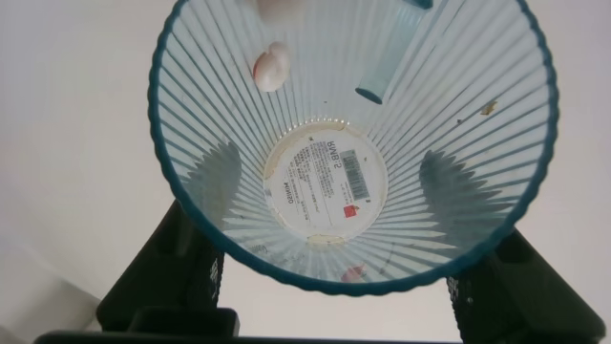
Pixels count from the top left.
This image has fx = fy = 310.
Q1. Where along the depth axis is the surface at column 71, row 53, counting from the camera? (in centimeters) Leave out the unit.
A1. 38.8

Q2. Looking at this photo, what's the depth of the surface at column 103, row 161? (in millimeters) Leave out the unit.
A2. 418

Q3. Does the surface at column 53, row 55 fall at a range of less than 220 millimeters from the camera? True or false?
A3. false

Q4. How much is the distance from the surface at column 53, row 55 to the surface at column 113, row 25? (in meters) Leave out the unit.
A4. 0.096

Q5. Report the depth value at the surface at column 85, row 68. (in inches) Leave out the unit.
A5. 15.4

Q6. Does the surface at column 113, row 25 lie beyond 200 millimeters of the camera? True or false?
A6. true

